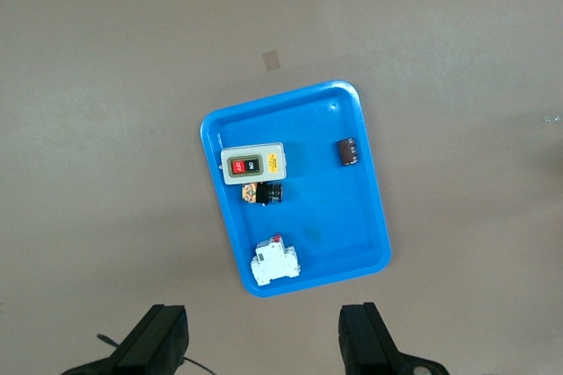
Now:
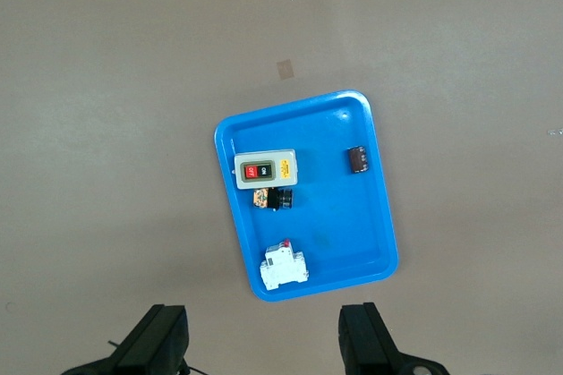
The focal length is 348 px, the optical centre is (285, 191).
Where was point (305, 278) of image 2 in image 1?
[297, 273]
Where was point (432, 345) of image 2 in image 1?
[427, 336]
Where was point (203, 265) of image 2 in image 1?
[194, 261]
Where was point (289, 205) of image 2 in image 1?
[278, 199]
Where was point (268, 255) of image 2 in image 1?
[258, 250]
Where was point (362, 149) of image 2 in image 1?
[351, 141]
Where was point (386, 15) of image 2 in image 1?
[374, 1]
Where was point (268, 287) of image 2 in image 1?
[260, 283]
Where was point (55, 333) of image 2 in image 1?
[49, 332]
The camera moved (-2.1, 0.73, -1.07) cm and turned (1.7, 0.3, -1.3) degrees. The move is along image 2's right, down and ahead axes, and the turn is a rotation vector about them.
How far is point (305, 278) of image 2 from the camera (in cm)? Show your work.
Match in image 1: (297, 273)
Lens distortion: small
Corrected for the turn = (297, 273) rotated by (-1.7, -0.3, 1.3) degrees = (293, 284)
Disparity in x = 293 - 305 = -12 px
Pixels from centre = 293 - 285 = 8 px
Depth = (focal length × move right - pixels from centre × move ahead) / disparity = (348 × (-2.1) - 8 × (-1.07)) / (-12) = (-730.8 - (-8.56)) / (-12) = -722.24 / (-12) = 60.2 cm
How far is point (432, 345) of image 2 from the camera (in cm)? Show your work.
Match in image 1: (427, 336)
Lens distortion: small
Corrected for the turn = (427, 336) rotated by (-1.7, -0.3, 1.3) degrees = (423, 351)
Disparity in x = 423 - 432 = -9 px, too small to triangulate
Depth ≈ 65.2 cm
